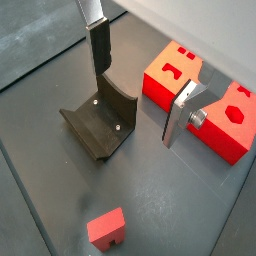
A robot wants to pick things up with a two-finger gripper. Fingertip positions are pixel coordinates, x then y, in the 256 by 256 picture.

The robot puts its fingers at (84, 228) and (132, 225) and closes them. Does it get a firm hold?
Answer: Yes

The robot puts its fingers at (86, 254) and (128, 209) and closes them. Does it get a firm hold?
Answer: Yes

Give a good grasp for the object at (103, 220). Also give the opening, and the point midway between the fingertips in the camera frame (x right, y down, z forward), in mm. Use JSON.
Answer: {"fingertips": [[103, 209], [113, 252]], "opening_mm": 39, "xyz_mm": [-21, 96, 195]}

